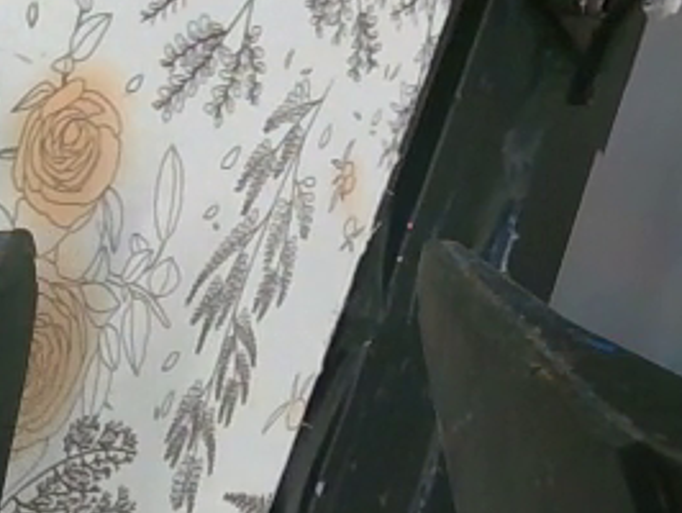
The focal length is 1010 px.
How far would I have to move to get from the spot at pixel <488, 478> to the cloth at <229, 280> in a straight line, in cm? Approximately 13.2 centimeters.
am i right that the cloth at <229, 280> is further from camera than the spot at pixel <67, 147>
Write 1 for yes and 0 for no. 1
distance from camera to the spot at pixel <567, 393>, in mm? The camera is 92 millimeters from the spot at pixel <567, 393>.
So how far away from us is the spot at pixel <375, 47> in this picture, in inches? Roughly 10.5 inches from the viewpoint.
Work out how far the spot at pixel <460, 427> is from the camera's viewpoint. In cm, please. That's 12.9 centimeters.
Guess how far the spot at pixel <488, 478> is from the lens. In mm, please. The depth is 115 millimeters.
